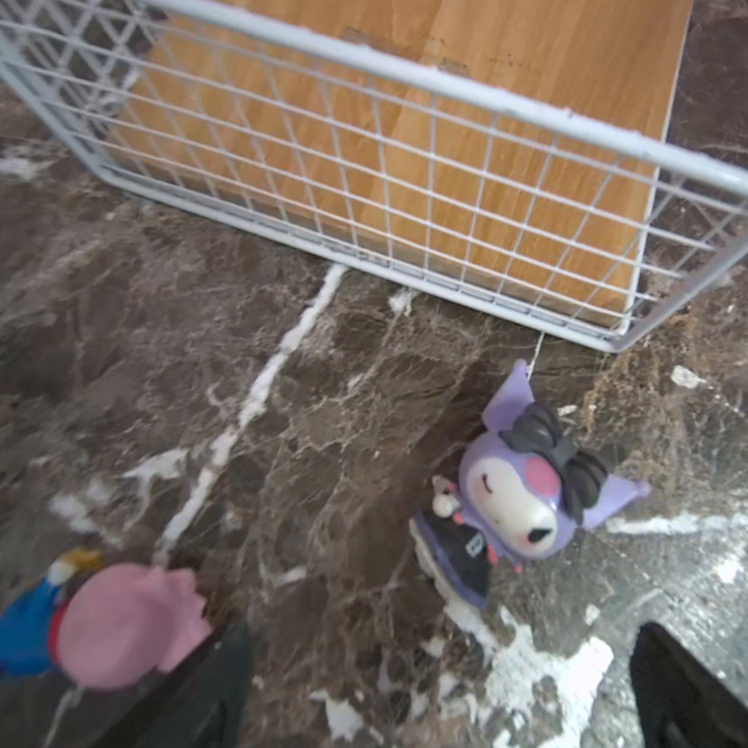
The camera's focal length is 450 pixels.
Suppose the tiny pink toy located at (123,624) was the goal and the gripper had been traveling to the left as the camera sees it. Has it overshot or stopped short?
Answer:
stopped short
In an unaltered print of this photo, which half, right or left, should you tell a friend to check for the tiny pink toy located at (123,624)?
Answer:
left
Discarding the one that sits higher in the picture, which of the purple pointed-ear toy located at (521,499) or the tiny pink toy located at (123,624) is kept?
Answer:
the tiny pink toy
